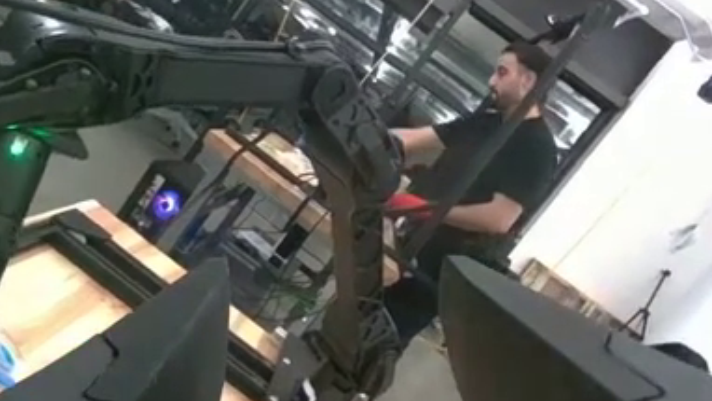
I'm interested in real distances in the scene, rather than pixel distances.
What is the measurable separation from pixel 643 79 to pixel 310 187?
390.4cm

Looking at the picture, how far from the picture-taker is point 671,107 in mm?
4909

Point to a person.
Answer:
(502,161)

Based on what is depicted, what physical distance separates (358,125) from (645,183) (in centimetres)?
503.3

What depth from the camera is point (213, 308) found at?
0.085 meters

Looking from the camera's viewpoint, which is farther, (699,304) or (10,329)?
(699,304)

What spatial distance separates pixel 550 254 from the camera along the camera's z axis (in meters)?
5.115

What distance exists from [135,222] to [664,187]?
4.097 m

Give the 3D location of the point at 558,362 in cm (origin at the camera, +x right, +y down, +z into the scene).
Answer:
(2.3, 1.9, 7.3)

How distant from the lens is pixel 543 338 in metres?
0.077

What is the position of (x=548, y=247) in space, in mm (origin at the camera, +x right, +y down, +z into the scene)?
(1541, 371, 5113)

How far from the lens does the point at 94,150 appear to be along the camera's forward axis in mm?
3478

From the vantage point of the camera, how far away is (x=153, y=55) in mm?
342

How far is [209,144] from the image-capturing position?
1929 millimetres

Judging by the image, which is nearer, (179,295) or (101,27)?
(179,295)

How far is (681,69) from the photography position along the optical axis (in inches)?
193.20

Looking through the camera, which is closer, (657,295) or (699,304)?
(699,304)

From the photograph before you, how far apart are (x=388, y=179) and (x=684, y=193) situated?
5024 mm
